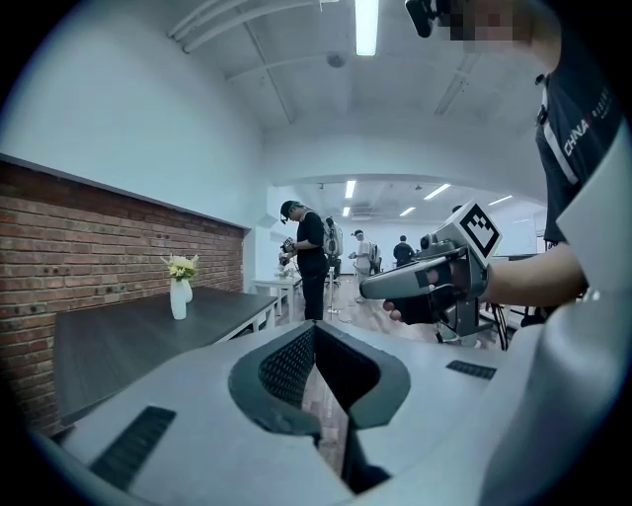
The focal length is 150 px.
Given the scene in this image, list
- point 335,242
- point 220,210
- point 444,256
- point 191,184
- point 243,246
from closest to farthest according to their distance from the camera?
point 444,256, point 191,184, point 220,210, point 335,242, point 243,246

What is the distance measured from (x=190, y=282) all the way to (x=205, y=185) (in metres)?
0.884

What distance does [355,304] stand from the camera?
303.3 centimetres

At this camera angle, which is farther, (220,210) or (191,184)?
(220,210)

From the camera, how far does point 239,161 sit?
154.8 cm

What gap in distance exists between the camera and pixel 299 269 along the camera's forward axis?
172.5 cm

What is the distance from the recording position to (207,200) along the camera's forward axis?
115.2 cm

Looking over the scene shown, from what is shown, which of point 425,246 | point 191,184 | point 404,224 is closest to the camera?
point 425,246

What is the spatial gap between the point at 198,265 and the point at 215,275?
9.84 inches

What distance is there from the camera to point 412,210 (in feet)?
14.231

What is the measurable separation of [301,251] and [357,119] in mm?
2186

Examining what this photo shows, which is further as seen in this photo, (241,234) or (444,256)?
(241,234)

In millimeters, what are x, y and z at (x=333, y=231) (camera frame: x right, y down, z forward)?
(209, -225, 1732)

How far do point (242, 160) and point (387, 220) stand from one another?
14.671ft

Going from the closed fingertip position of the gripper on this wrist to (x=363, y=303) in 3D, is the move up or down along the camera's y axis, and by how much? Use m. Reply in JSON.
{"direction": "down", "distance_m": 1.113}

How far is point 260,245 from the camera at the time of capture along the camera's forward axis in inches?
78.85

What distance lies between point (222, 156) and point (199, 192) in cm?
52.2

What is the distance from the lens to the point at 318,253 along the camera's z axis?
164.0 cm

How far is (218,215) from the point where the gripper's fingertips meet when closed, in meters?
1.588

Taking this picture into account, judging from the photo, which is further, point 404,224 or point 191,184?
point 404,224

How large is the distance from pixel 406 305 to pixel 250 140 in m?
2.430

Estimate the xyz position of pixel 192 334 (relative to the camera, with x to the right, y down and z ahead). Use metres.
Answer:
(-0.500, 0.340, 0.454)

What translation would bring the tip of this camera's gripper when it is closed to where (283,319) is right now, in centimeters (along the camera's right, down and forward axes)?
(-51.9, 106.2, 214.8)

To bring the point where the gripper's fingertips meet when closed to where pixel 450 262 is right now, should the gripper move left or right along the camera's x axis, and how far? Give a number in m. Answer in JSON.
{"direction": "right", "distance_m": 0.146}

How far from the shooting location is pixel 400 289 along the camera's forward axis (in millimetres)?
145

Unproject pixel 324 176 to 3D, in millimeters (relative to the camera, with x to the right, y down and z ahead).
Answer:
(121, -1013, 1898)

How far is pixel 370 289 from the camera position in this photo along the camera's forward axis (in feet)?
0.533
